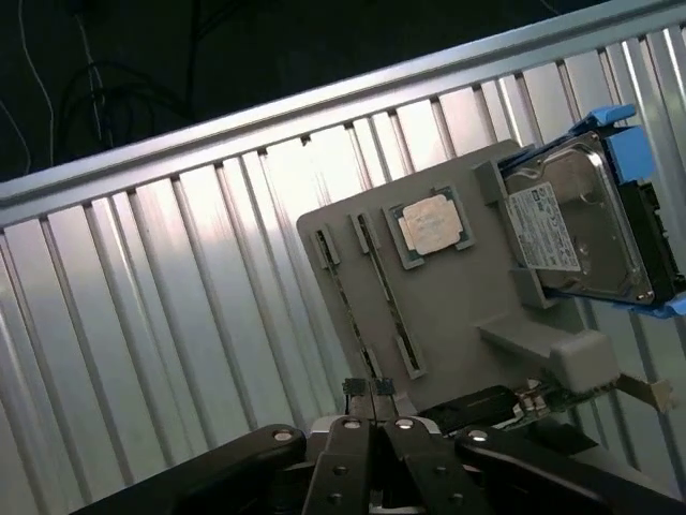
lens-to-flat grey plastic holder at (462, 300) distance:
14 inches
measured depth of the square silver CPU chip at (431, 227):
14 inches
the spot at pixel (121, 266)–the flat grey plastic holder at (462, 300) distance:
12 inches
